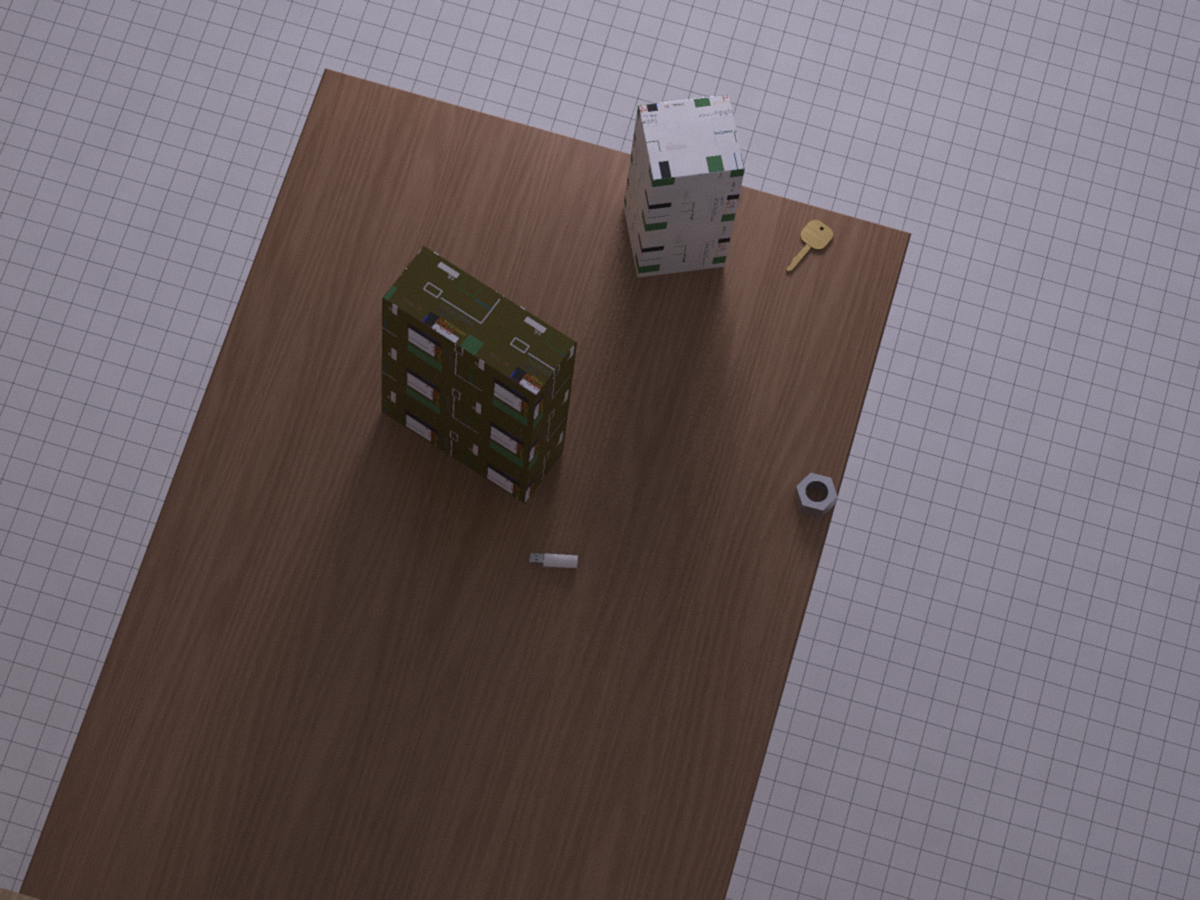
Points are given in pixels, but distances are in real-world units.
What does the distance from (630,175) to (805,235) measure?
0.588 ft

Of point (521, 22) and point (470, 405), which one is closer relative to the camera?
point (470, 405)

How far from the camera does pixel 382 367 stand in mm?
2894

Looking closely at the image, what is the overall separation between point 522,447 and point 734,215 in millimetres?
297

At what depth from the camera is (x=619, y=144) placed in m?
3.890

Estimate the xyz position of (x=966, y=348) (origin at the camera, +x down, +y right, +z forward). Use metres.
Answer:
(-0.114, 0.413, 3.811)

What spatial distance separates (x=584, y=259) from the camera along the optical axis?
10.012ft

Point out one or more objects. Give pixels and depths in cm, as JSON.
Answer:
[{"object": "box", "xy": [683, 185], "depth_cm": 289.8}]

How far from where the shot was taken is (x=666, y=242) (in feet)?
9.817

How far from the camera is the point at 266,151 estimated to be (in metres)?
3.857

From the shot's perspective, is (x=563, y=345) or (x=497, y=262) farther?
(x=497, y=262)

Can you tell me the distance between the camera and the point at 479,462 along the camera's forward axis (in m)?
2.936

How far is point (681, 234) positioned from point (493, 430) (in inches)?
10.53

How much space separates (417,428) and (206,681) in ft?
0.955

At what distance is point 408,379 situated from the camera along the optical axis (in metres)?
2.880

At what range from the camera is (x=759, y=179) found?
12.738ft

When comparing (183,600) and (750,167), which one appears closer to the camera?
(183,600)

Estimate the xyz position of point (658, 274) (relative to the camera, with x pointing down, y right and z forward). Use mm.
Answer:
(-158, 53, 3048)
